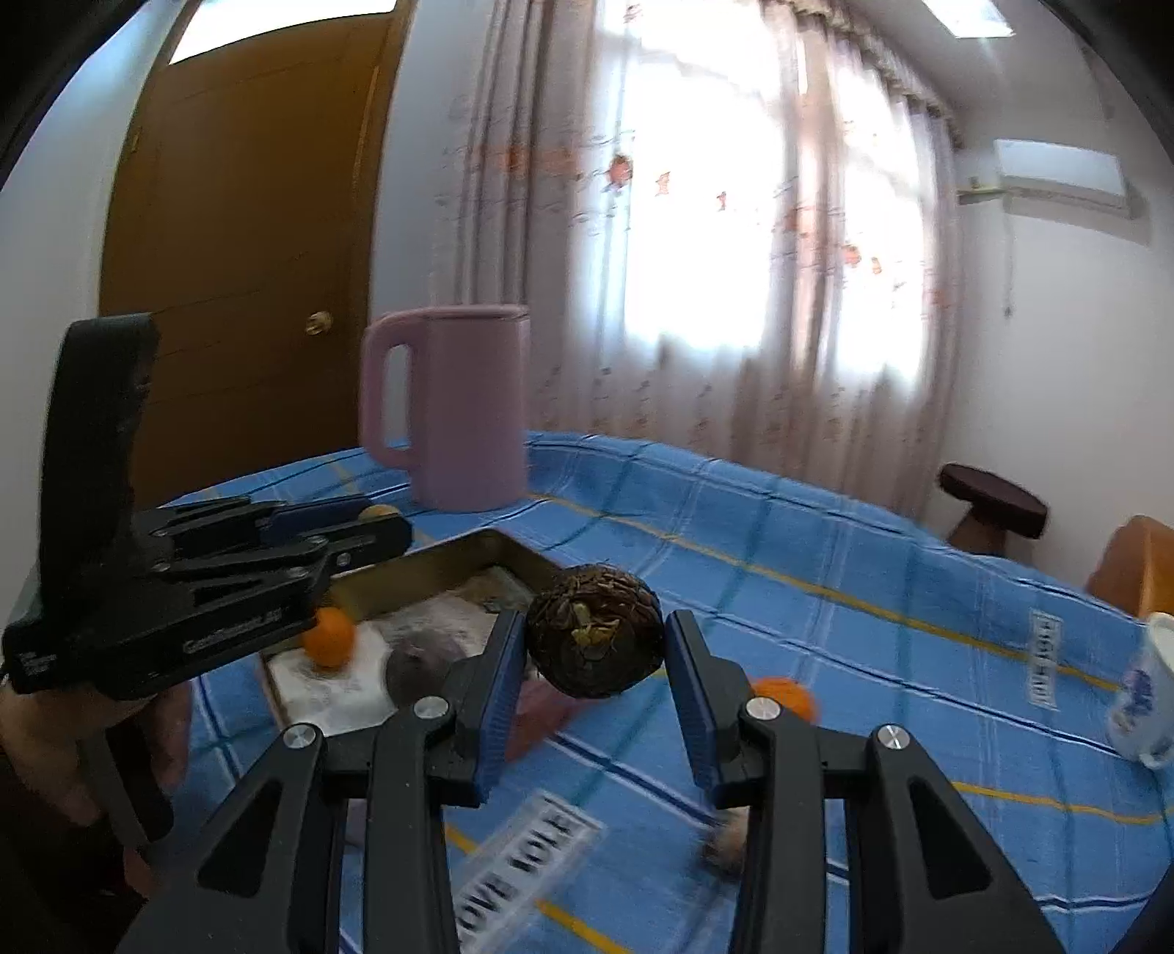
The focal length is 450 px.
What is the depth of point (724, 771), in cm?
6.6
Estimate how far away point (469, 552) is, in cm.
33.1
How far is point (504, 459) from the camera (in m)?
0.471
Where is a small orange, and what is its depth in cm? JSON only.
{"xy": [329, 637], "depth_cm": 22.6}
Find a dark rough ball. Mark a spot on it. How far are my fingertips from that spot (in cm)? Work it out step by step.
Where the fingertips would meet: at (595, 629), depth ≈ 12.9 cm
Dark rough ball: at (596, 630), depth ≈ 10.7 cm
Forward = object depth − fingertip depth = 10.7 − 12.9 = -2.2 cm
Right of the fingertips ≈ 0.0 cm
Down from the fingertips ≈ -0.6 cm
Straight-line distance = √(forward² + right² + down²) = √((-2.2)² + 0.0² + (-0.6)²) = 2.3 cm
